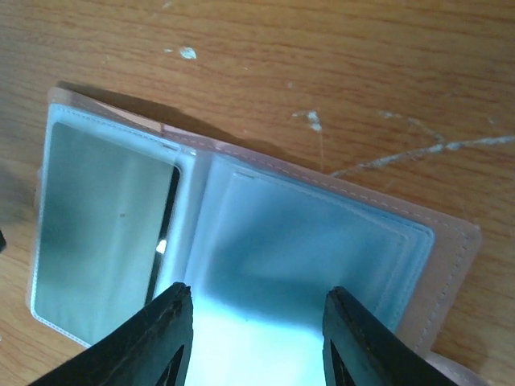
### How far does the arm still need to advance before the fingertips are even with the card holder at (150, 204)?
2.4 centimeters along the approach axis.

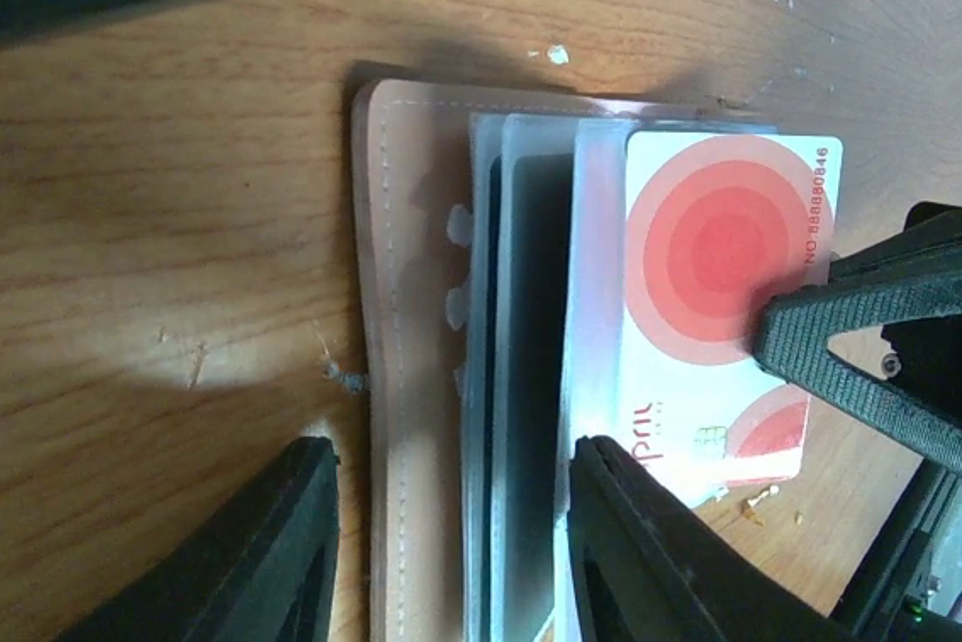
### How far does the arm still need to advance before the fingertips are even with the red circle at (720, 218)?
5.7 centimeters along the approach axis.

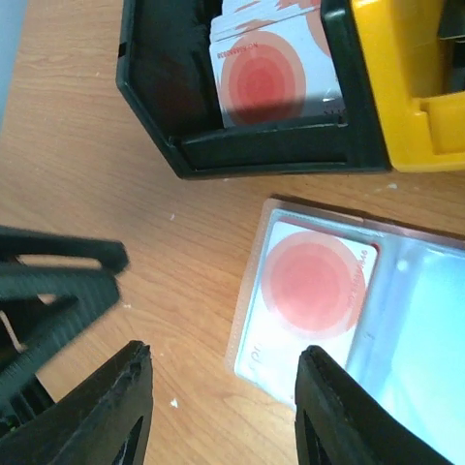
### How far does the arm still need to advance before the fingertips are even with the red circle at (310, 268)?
8.6 centimeters along the approach axis.

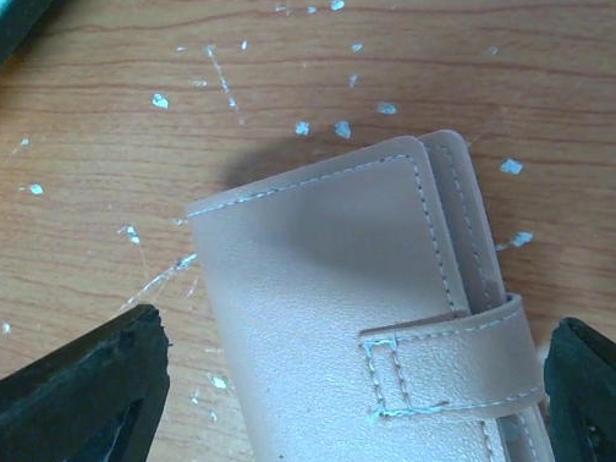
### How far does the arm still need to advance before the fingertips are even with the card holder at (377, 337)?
0.7 centimeters along the approach axis.

